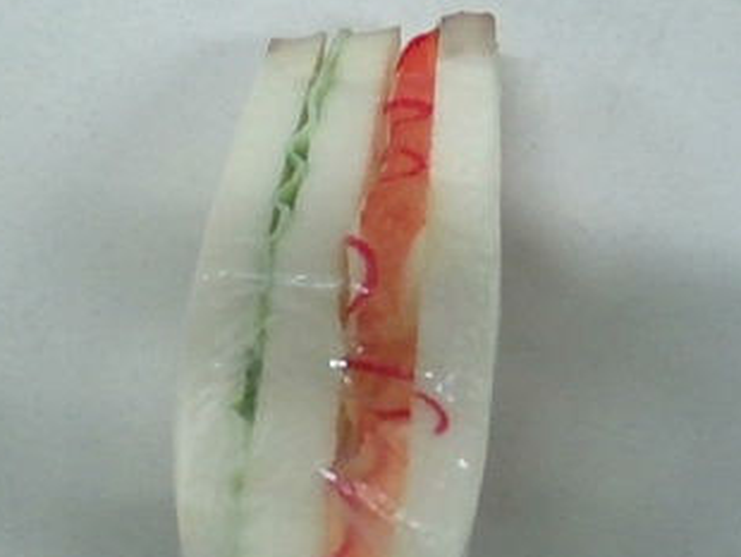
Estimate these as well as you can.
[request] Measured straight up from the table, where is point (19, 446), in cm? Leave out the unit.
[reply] 0.0
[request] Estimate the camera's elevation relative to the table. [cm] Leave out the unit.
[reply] 21.9
